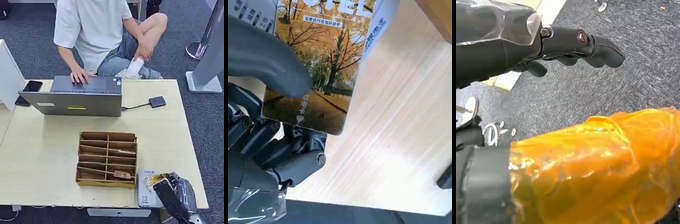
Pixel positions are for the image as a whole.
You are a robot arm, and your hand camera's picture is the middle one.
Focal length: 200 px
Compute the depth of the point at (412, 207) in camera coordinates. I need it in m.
Approximately 0.431 m.
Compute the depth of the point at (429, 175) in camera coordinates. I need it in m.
Approximately 0.383 m.
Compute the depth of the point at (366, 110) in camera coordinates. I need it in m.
Approximately 0.235 m.
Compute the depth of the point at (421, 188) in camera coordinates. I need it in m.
Approximately 0.400 m.
